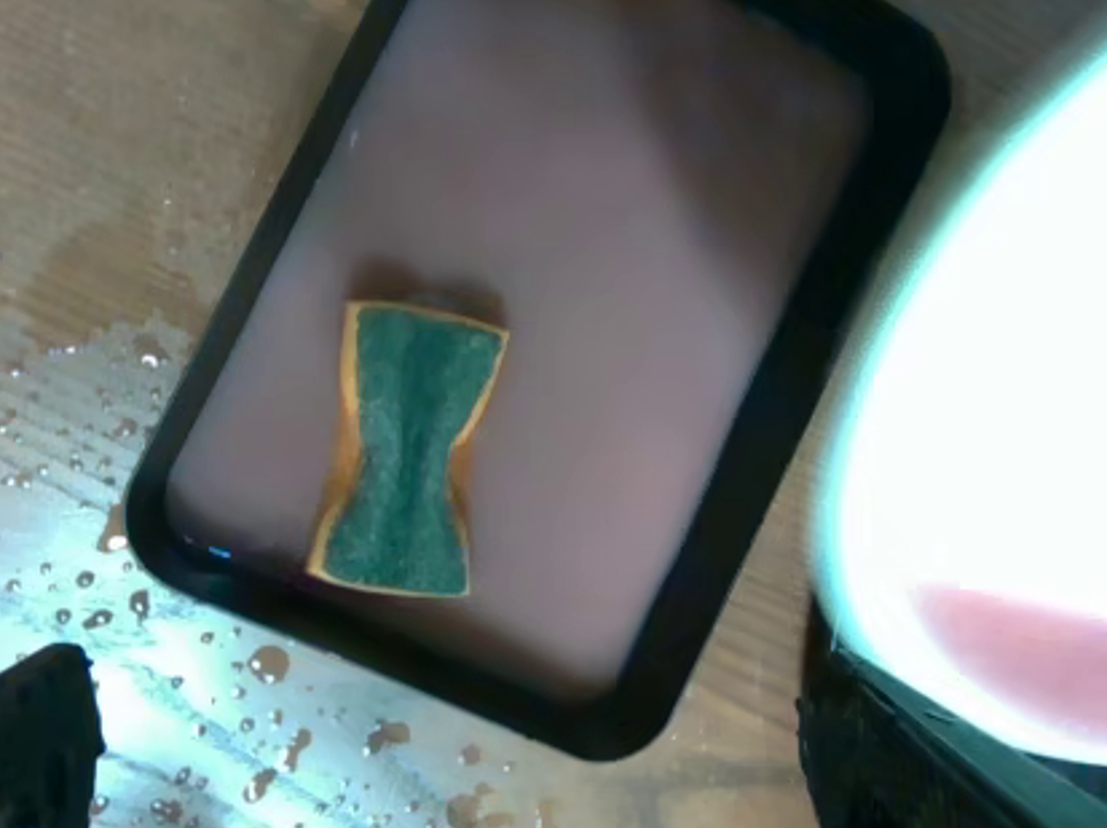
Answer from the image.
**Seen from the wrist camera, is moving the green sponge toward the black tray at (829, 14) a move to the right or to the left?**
Right.

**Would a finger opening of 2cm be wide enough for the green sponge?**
Nope.

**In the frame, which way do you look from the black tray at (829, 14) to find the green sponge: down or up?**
Down.

